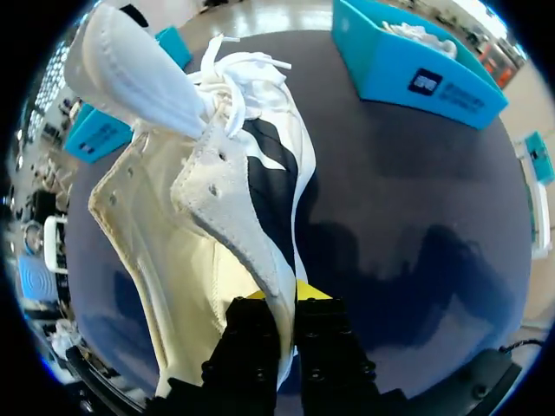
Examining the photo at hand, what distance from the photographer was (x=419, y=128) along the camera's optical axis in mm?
233

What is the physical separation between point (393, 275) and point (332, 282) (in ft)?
0.27

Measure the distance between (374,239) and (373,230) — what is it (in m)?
0.01

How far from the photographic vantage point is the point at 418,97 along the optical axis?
0.21m

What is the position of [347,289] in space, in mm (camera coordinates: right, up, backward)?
(71, -94, -201)

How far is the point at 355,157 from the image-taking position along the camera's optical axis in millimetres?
231

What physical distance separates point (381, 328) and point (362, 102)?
0.34 m

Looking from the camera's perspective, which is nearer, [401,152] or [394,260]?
[394,260]

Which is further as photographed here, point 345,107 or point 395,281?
point 345,107

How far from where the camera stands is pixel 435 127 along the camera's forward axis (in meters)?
0.23

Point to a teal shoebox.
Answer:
(416, 69)

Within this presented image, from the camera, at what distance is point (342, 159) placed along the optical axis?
23.2cm

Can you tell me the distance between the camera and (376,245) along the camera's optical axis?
207 mm

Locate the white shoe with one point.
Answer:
(200,208)

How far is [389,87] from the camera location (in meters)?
0.21

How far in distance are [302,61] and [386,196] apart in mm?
311

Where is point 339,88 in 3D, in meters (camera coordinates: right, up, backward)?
(0.088, 0.218, -0.257)

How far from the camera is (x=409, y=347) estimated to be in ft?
0.56
